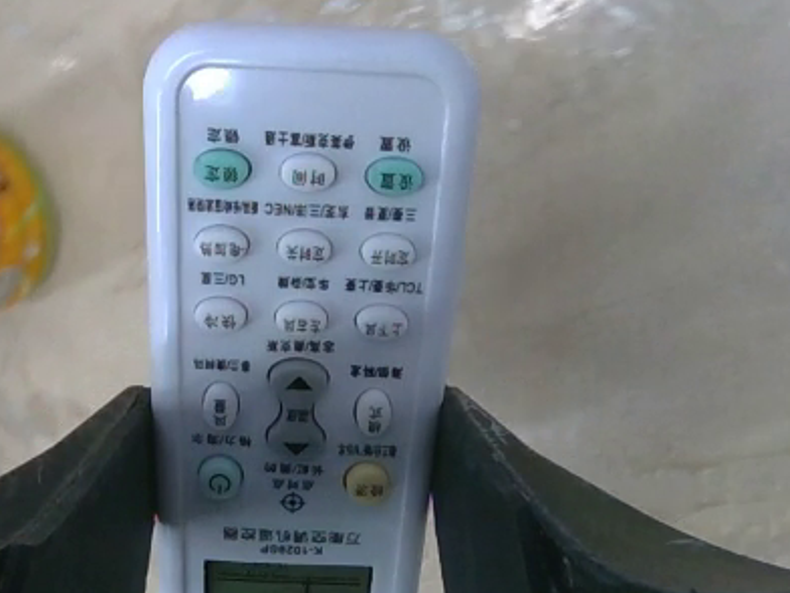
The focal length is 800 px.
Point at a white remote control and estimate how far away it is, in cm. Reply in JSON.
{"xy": [309, 150], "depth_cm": 11.4}
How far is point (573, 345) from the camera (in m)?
0.200
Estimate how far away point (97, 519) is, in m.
0.100
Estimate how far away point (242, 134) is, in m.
0.113
